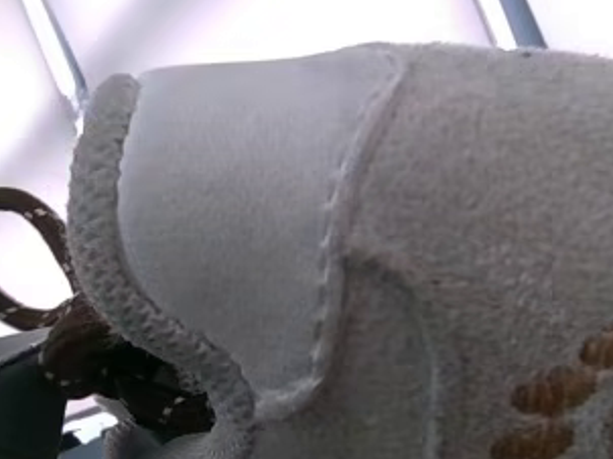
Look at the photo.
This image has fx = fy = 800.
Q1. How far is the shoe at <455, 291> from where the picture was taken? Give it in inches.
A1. 2.4 in.

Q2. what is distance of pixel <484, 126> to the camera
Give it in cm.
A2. 6.4 cm.

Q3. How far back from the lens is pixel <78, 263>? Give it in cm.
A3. 7.2 cm.

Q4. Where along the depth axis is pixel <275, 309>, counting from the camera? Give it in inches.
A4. 2.6 in.

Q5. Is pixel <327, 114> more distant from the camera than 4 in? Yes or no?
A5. No.

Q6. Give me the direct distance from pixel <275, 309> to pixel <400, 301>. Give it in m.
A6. 0.011 m.

